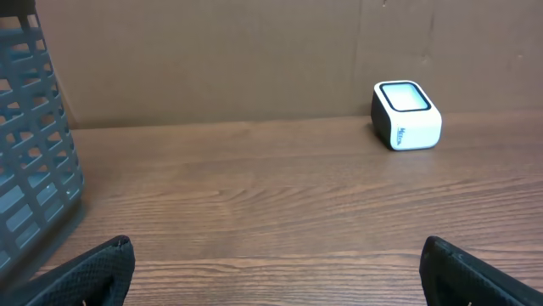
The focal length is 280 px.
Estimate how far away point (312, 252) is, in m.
0.30
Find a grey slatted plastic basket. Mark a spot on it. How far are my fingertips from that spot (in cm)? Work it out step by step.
Where the fingertips would meet: pixel (269, 251), depth ≈ 9.5 cm
Grey slatted plastic basket: pixel (40, 168), depth ≈ 27.8 cm
Ahead = object depth − fingertip depth = 27.8 − 9.5 = 18.3 cm
Right of the fingertips ≈ -23.7 cm
Down from the fingertips ≈ -1.9 cm
Distance = √(ahead² + right² + down²) = √(18.3² + (-23.7)² + (-1.9)²) = 30.0 cm
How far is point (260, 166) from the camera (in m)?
0.46
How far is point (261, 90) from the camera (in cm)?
60.4
